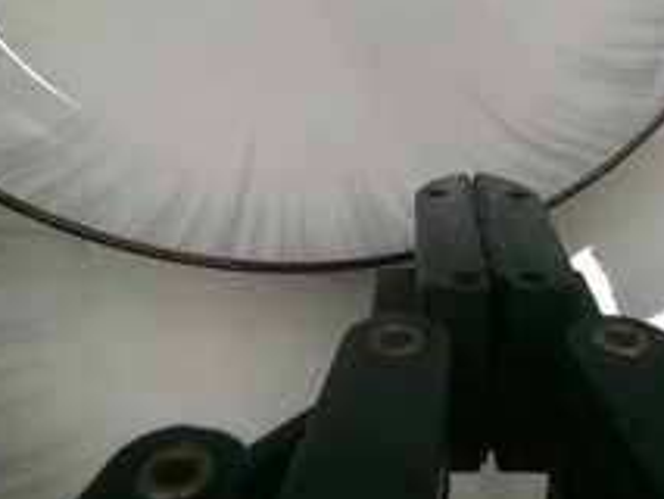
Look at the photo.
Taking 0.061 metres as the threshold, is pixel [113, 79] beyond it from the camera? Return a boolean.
true
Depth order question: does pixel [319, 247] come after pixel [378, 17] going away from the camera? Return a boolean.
false
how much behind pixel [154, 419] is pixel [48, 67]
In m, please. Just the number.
0.028
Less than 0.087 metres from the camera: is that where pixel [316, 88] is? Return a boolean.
false
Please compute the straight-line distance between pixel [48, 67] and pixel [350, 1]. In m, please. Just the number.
0.068
